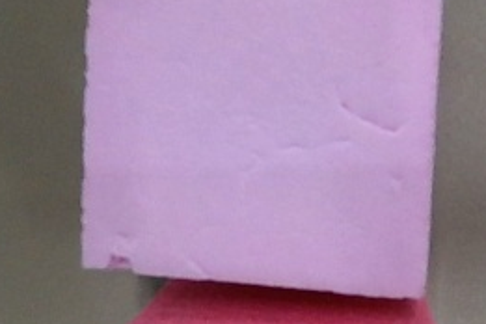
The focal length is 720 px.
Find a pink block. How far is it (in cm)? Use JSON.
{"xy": [261, 94], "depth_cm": 12.6}
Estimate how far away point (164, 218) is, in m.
0.129
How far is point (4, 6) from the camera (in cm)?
20.0
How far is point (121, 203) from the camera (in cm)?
13.0
